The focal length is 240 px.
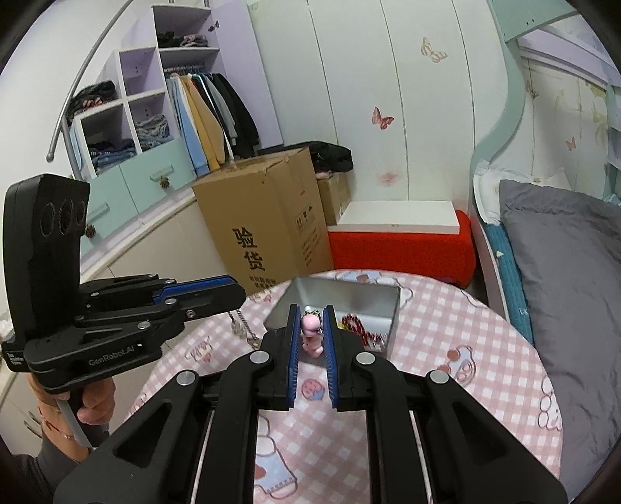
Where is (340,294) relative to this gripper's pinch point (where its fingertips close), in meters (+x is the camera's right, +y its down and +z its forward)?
(0.040, 0.018, 0.186)

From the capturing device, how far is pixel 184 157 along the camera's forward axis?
0.99m

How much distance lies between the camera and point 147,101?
0.81 meters

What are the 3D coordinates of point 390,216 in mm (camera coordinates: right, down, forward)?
(420, -186, 1189)

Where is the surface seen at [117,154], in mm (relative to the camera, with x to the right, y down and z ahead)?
(-791, -404, 692)

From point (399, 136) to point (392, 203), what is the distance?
0.39 m

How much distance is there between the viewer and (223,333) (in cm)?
35.1

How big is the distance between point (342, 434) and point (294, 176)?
33.33 inches

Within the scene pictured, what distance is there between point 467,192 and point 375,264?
0.70 meters

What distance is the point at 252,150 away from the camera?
1.32 meters

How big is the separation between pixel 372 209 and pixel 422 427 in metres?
1.32

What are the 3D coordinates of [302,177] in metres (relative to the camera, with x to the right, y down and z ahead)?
(-0.029, -0.303, 0.942)

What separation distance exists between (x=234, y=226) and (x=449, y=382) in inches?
38.89

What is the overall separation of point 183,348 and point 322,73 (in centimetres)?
138.7

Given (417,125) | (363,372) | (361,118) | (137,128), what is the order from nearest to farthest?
(363,372)
(137,128)
(417,125)
(361,118)

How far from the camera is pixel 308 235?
1.00 metres

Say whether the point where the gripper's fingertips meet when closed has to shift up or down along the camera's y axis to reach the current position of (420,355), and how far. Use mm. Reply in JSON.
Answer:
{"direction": "down", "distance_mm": 89}

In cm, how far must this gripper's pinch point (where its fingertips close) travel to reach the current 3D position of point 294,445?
17.9

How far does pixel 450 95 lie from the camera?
87.2cm

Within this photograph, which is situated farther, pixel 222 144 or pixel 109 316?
pixel 222 144

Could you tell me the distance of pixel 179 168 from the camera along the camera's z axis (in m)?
0.98

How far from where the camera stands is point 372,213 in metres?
1.27

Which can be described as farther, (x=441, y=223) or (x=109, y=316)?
(x=441, y=223)

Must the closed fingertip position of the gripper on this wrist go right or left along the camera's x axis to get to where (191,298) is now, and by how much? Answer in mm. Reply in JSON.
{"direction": "left", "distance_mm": 70}

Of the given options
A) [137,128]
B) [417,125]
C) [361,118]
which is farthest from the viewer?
[361,118]

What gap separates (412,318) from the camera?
0.30 m
